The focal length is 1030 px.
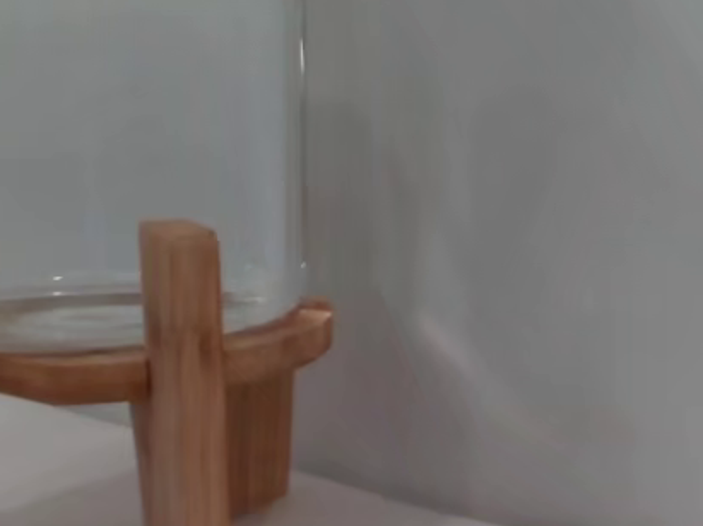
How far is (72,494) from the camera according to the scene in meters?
0.50

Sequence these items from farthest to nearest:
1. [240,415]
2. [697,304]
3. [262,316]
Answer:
[240,415], [697,304], [262,316]

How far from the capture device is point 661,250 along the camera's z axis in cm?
40.3

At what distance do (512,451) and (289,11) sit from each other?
0.22m

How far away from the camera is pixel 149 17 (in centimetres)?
31.5

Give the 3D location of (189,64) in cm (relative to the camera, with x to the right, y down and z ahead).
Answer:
(-5.0, -6.1, 32.2)

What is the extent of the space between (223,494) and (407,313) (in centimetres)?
19.2

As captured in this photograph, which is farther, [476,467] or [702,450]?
[476,467]

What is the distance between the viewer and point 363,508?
479 millimetres

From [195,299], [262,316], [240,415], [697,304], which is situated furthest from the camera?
[240,415]

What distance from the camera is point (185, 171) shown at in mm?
325

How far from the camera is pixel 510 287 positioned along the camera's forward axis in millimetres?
445

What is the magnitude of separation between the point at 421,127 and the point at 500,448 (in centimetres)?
14.8

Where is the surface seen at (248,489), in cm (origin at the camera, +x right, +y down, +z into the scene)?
(-4.6, 10.2, 46.9)

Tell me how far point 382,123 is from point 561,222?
0.10 meters

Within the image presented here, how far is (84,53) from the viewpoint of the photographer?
312mm

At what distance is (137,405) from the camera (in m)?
0.33

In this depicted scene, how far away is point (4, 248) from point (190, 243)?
7.1 cm

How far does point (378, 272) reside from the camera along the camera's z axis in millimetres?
485

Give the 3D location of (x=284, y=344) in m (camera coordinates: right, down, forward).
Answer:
(-0.022, 0.027, 0.346)

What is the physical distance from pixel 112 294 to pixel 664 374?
221 mm

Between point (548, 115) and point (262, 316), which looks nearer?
point (262, 316)

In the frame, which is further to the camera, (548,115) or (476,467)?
(476,467)
